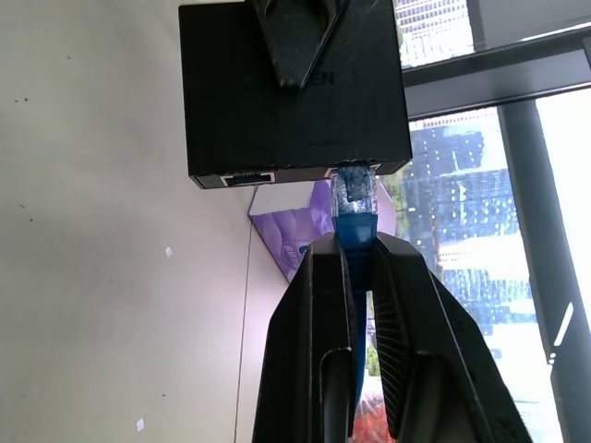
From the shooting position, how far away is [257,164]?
90 mm

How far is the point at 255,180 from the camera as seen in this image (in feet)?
0.318

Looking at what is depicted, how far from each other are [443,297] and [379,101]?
1.95 inches

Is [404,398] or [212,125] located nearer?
[404,398]

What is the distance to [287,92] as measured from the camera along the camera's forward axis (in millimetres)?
90

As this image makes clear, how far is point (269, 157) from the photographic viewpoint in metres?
0.090

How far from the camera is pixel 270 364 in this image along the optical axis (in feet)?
0.199

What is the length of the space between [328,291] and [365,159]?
0.036 m

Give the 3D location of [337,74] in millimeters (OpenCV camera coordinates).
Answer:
(12, -37, 90)

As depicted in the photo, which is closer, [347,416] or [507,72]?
[347,416]

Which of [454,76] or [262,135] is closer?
[262,135]

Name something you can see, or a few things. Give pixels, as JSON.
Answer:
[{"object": "blue Ethernet cable", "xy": [353, 217]}]

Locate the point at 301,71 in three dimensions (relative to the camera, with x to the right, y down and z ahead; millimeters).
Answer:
(3, -36, 87)

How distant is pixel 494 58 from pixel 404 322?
1.067 meters

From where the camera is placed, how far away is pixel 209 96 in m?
0.091

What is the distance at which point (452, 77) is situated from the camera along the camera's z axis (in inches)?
37.58

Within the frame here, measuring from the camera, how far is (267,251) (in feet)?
1.498
